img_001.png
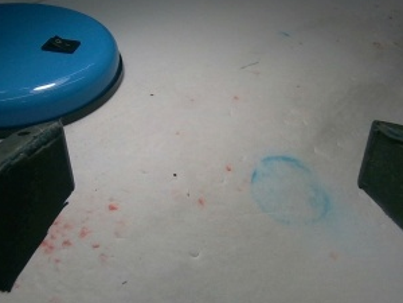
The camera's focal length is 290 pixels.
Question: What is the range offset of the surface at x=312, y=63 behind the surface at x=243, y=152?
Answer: approx. 9.1cm

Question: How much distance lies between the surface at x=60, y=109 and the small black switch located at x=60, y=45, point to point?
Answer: approx. 5.2cm

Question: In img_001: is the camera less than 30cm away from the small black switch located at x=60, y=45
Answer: yes

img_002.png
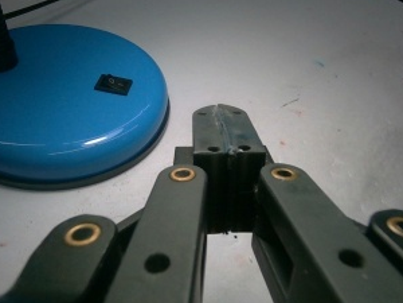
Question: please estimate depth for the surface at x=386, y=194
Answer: approx. 20.9cm

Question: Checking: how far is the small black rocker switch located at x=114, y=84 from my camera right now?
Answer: approx. 19.2cm

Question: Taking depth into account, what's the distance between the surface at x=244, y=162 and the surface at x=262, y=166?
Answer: approx. 0.6cm

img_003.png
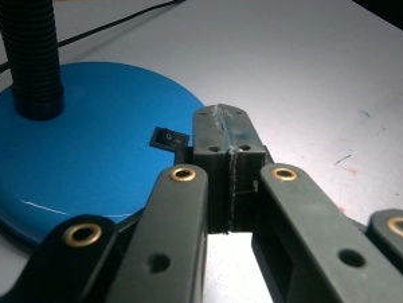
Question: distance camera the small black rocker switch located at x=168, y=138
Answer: approx. 17.1cm

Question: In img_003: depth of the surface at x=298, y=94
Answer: approx. 28.6cm

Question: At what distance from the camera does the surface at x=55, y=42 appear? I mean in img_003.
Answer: approx. 13.9cm

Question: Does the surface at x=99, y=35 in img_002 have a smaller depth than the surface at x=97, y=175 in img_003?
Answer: no

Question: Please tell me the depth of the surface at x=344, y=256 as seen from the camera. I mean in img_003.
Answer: approx. 5.4cm

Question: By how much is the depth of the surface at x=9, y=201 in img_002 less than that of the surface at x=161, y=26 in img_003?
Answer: 15.0cm

